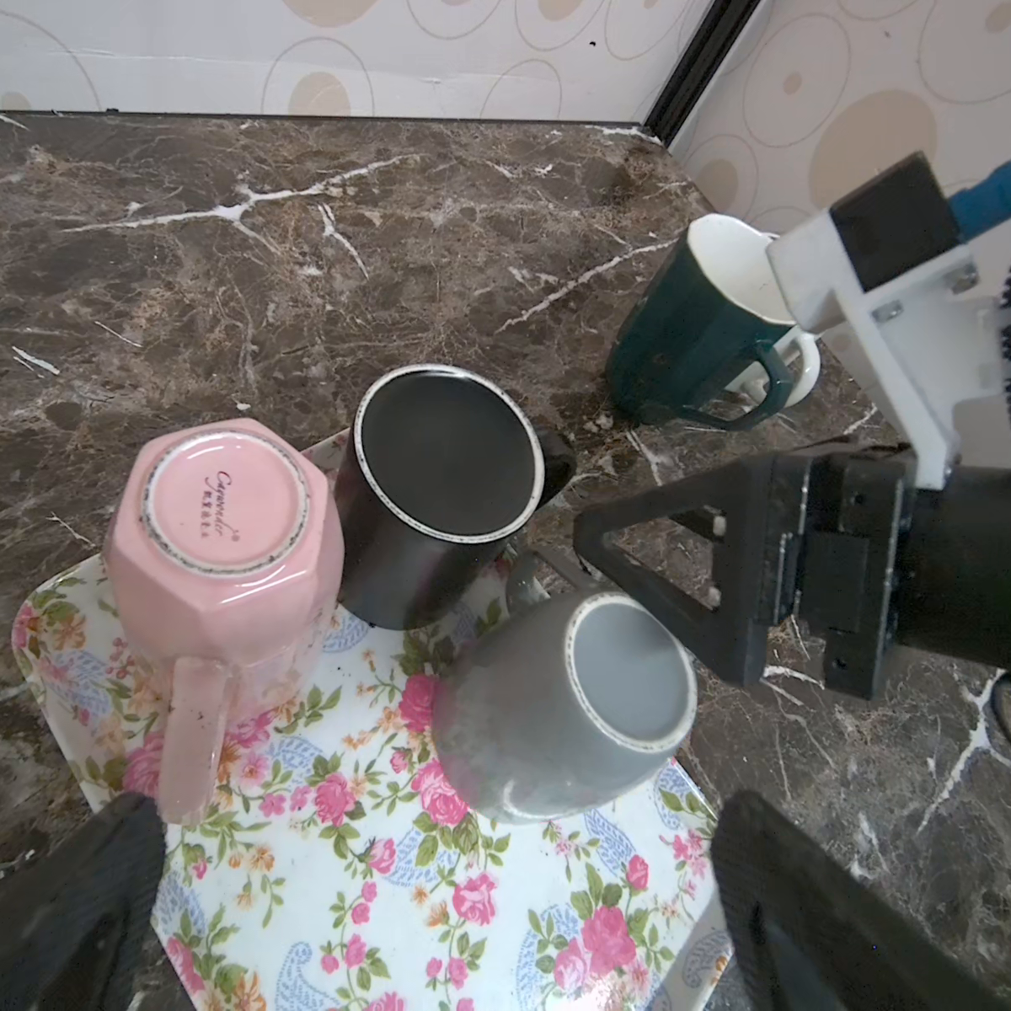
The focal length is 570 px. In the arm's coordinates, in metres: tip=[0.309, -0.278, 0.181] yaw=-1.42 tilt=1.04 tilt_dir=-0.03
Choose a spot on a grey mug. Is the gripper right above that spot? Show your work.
Grey mug: pixel (564, 710)
Spot straight below the gripper: (309, 860)
Offset right in the picture ≈ 0.070 m
Offset up in the picture ≈ 0.039 m
Picture right, in the arm's axes = (cos(yaw), sin(yaw)) = (cos(-1.42), sin(-1.42)) = (0.150, -0.989)
Picture up, in the arm's axes = (-sin(yaw), cos(yaw)) = (0.989, 0.150)
Move = offset right × picture right + offset up × picture up = 0.070 × (0.150, -0.989) + 0.039 × (0.989, 0.150) = (0.049, -0.063) m
Goal = tip + move = (0.309, -0.278) + (0.049, -0.063) = (0.358, -0.341) m
Length of the move = √(0.049² + (-0.063)²) = 0.080 m
Lined up (within 0.02 m)? 0.080 ≥ 0.02, so no
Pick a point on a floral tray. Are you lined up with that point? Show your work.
Floral tray: pixel (345, 893)
Spot straight below the gripper: (309, 860)
Offset right in the picture ≈ 0.016 m
Offset up in the picture ≈ -0.010 m
Picture right, in the arm's axes = (cos(yaw), sin(yaw)) = (cos(-1.42), sin(-1.42)) = (0.150, -0.989)
Picture up, in the arm's axes = (-sin(yaw), cos(yaw)) = (0.989, 0.150)
Move = offset right × picture right + offset up × picture up = 0.016 × (0.150, -0.989) + (-0.010) × (0.989, 0.150) = (-0.007, -0.017) m
Goal = tip + move = (0.309, -0.278) + (-0.007, -0.017) = (0.302, -0.295) m
Length of the move = √((-0.007)² + (-0.017)²) = 0.018 m
Lined up (within 0.02 m)? 0.018 < 0.02, so yes
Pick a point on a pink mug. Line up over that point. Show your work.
Pink mug: pixel (221, 553)
Spot straight below the gripper: (309, 860)
Offset right in the picture ≈ -0.046 m
Offset up in the picture ≈ 0.070 m
Picture right, in the arm's axes = (cos(yaw), sin(yaw)) = (cos(-1.42), sin(-1.42)) = (0.150, -0.989)
Picture up, in the arm's axes = (-sin(yaw), cos(yaw)) = (0.989, 0.150)
Move = offset right × picture right + offset up × picture up = -0.046 × (0.150, -0.989) + 0.070 × (0.989, 0.150) = (0.062, 0.056) m
Goal = tip + move = (0.309, -0.278) + (0.062, 0.056) = (0.371, -0.222) m
Length of the move = √(0.062² + 0.056²) = 0.084 m
Already lined up (within 0.02 m)? 0.084 ≥ 0.02, so no
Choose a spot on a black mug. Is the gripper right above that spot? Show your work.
Black mug: pixel (452, 468)
Spot straight below the gripper: (309, 860)
Offset right in the picture ≈ 0.030 m
Offset up in the picture ≈ 0.121 m
Picture right, in the arm's axes = (cos(yaw), sin(yaw)) = (cos(-1.42), sin(-1.42)) = (0.150, -0.989)
Picture up, in the arm's axes = (-sin(yaw), cos(yaw)) = (0.989, 0.150)
Move = offset right × picture right + offset up × picture up = 0.030 × (0.150, -0.989) + 0.121 × (0.989, 0.150) = (0.124, -0.012) m
Goal = tip + move = (0.309, -0.278) + (0.124, -0.012) = (0.433, -0.290) m
Length of the move = √(0.124² + (-0.012)²) = 0.125 m
Lined up (within 0.02 m)? 0.125 ≥ 0.02, so no
